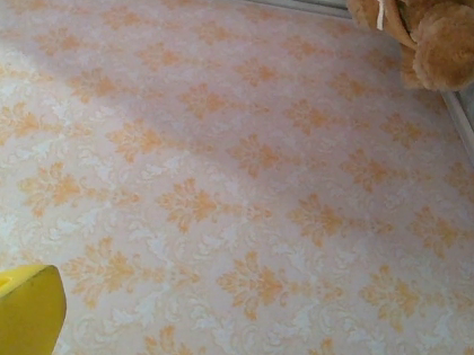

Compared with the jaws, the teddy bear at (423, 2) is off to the right.
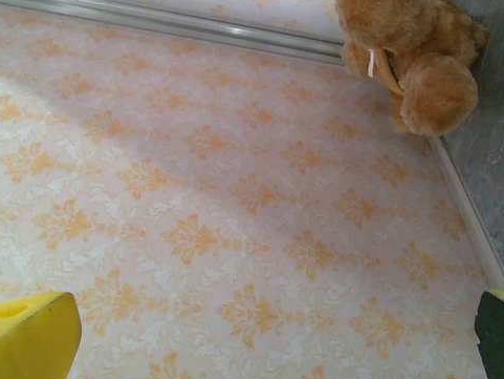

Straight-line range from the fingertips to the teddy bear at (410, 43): 37 cm.
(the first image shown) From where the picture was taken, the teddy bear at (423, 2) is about 44 cm away.
